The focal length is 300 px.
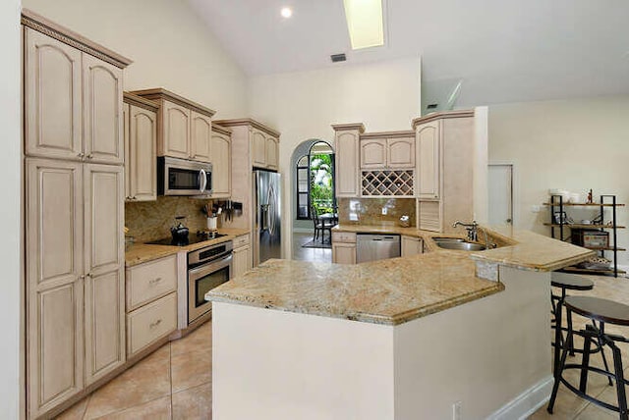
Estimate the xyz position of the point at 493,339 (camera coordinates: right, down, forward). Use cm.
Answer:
(99, 71, 164)

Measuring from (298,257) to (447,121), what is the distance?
413 cm

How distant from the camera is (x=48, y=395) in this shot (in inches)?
71.7

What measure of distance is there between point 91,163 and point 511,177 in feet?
20.9

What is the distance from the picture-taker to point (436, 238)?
3.65m

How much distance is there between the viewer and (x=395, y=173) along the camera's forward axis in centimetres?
458

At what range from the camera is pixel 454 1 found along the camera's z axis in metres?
3.72

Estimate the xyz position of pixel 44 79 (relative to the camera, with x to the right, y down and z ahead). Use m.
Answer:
(-1.62, -0.78, 1.79)

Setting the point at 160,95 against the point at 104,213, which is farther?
the point at 160,95

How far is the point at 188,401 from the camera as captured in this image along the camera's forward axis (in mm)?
2061

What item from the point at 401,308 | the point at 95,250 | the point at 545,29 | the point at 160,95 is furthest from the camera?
the point at 545,29

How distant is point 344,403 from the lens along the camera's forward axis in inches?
48.9

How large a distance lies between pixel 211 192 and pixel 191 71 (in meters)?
1.75

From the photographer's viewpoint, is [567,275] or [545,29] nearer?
[567,275]

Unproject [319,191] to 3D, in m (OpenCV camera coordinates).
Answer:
(0.19, -0.64, 10.48)

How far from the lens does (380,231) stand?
432cm

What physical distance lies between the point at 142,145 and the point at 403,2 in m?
3.56

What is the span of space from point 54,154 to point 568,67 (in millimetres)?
6392

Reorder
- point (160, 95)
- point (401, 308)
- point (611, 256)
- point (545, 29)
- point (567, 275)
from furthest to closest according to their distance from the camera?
point (611, 256), point (545, 29), point (160, 95), point (567, 275), point (401, 308)

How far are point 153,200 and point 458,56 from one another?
4.66m

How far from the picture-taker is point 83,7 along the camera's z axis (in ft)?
8.75

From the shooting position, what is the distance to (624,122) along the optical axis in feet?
17.0

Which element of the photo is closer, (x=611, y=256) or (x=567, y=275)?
(x=567, y=275)
